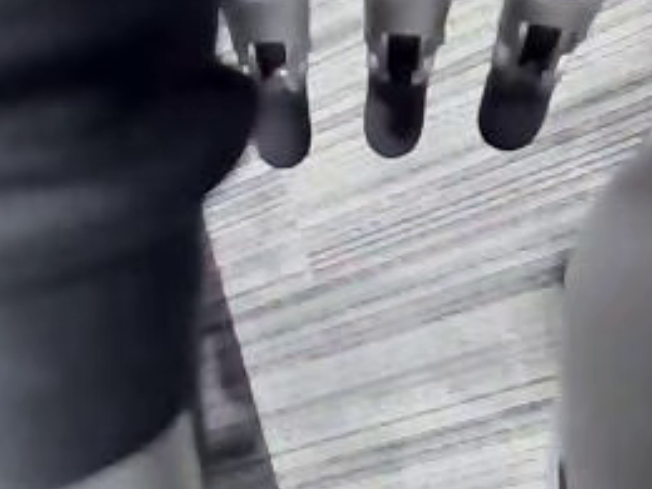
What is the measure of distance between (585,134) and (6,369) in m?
0.53

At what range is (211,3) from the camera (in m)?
0.06

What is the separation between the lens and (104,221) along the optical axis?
0.06 meters

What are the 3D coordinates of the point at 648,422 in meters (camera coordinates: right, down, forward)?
(0.077, 0.042, 0.175)

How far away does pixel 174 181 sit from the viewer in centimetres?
6.5

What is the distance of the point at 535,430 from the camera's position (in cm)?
55.4

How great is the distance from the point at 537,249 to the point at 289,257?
0.20m

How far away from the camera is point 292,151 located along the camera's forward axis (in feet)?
0.60

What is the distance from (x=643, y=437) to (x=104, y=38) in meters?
0.16

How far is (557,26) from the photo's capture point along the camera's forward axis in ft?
0.43

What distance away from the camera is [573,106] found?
0.55 metres

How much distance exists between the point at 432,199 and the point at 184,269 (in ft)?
1.71

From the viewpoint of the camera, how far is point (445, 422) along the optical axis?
1.908 ft

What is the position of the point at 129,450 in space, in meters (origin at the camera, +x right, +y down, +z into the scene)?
(-0.019, 0.020, 0.076)

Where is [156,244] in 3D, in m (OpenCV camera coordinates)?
(-0.015, 0.000, 0.068)

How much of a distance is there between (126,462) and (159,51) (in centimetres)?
4.0

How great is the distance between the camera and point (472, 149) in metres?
0.57
